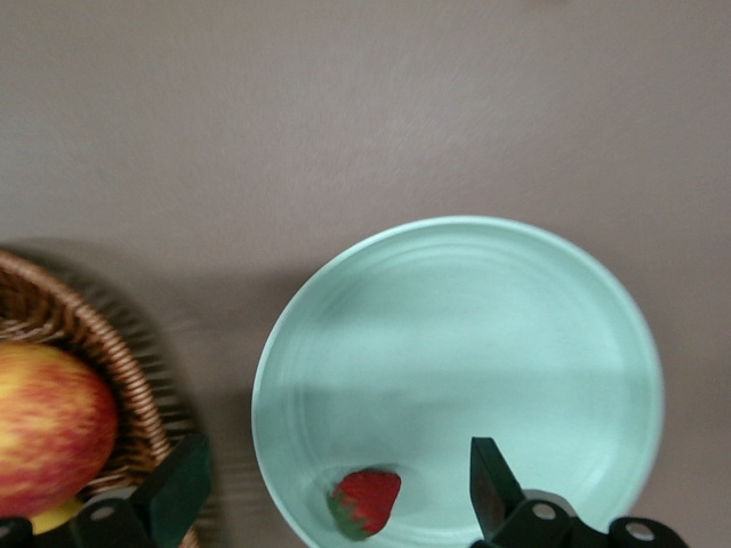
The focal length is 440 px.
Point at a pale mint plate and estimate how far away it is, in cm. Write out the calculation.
Position in the image: (450, 330)
Edge pixels: (256, 382), (660, 382)
Size in the image = 660 - 256 = 404 px
True size ~ 19.4 cm
Distance = focal length * true size / size in the image = 440 * 19.4 / 404 = 21.1 cm
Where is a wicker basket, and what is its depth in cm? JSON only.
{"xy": [41, 311], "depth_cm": 21.1}
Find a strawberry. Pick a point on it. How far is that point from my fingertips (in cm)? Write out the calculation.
Where the fingertips would meet: pixel (341, 446), depth ~ 16.4 cm
Strawberry: pixel (361, 501), depth ~ 22.3 cm
Ahead = object depth - fingertip depth = 22.3 - 16.4 = 5.9 cm
Right of the fingertips ~ 0.6 cm
Down from the fingertips ~ 5.1 cm
Distance = sqrt(ahead**2 + right**2 + down**2) = sqrt(5.9**2 + 0.6**2 + 5.1**2) = 7.8 cm
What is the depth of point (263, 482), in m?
0.248
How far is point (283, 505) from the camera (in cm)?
21.9
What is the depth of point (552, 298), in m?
0.222
